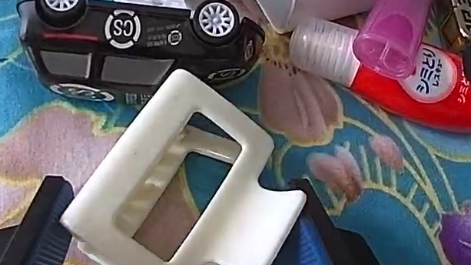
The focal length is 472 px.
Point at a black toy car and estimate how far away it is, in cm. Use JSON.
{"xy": [137, 52], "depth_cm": 12.7}
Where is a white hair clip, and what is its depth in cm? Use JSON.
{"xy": [175, 190], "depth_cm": 13.5}
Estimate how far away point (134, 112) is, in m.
0.146
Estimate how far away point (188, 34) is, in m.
0.129
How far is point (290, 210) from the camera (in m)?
0.106
